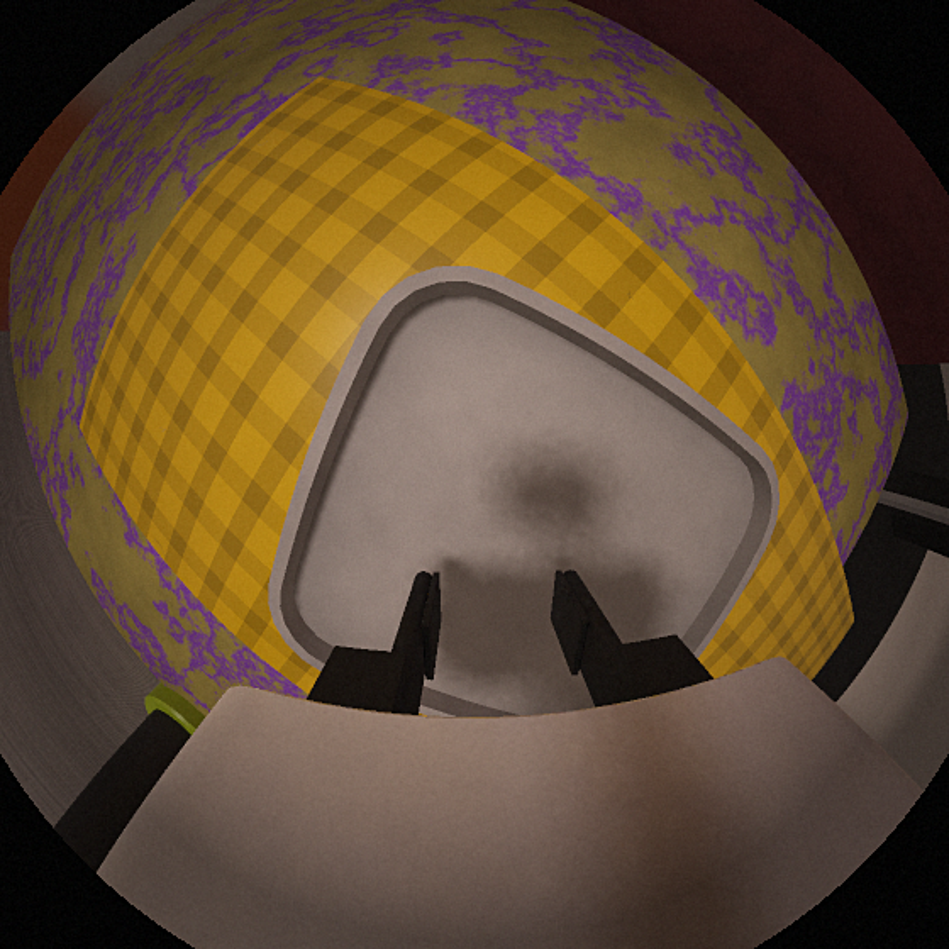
Q1. how to center the jaws on the tray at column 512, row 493? left or right, up or down, how much
(in centimeters)
A1. Right: 0.8cm, up: 3.1cm

Q2. how to center the jaws on the surface at column 397, row 180? left or right, up or down, how much
(in centimeters)
A2. Left: 4.6cm, up: 18.7cm

Q3. how to center the jaws on the surface at column 204, row 521? left or right, up or down, how much
(in centimeters)
A3. Left: 16.0cm, up: 1.2cm

Q4. how to center the jaws on the surface at column 456, row 548? left or right, up or down, how much
(in centimeters)
A4. Left: 1.6cm, up: 0.6cm

Q5. if the hand moves 1cm straight ahead, does it still fall short of the tray
Return a boolean.
A5. True

Q6. Give me the depth of the surface at column 397, row 180. (in centimeters)
A6. 12.3cm

Q7. From the camera, how far is the surface at column 456, row 548? (in centimeters)
A7. 14.9cm

